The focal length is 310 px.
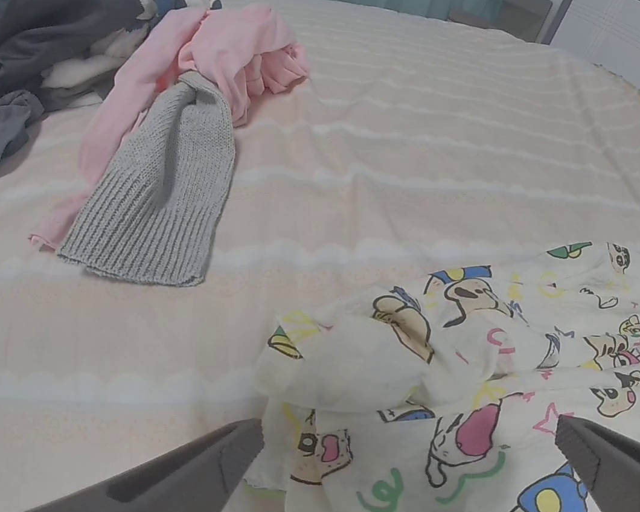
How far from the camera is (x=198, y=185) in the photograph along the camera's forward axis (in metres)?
0.22

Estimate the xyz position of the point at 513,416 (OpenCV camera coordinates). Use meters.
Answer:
(0.092, 0.082, 0.124)

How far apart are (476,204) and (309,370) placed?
207mm

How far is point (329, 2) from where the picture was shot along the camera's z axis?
2.894 feet

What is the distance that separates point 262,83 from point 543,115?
19.05 inches

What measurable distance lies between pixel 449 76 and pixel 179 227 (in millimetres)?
515

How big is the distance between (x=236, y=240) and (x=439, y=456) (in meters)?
0.17

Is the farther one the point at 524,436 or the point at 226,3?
the point at 226,3

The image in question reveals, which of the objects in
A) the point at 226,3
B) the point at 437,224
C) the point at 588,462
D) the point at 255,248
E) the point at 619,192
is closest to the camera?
the point at 588,462

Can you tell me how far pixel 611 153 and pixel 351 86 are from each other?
0.48 m

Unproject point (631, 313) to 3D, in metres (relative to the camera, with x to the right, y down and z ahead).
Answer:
(0.243, 0.045, 0.165)

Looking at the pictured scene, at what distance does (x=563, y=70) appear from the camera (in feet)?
1.95

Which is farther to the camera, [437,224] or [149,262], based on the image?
[437,224]

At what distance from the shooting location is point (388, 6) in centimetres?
118.8

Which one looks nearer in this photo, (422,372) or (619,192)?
(422,372)

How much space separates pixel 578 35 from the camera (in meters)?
0.84

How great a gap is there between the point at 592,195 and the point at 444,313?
1.073 feet

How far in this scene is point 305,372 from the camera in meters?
0.12

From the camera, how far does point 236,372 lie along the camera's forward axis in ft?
0.49

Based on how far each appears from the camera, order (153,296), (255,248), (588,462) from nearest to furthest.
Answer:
(588,462) → (153,296) → (255,248)

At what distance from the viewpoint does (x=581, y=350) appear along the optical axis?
15.1 cm

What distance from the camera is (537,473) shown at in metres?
0.10

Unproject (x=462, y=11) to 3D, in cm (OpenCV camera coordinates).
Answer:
(64.7, -128.9, 125.0)
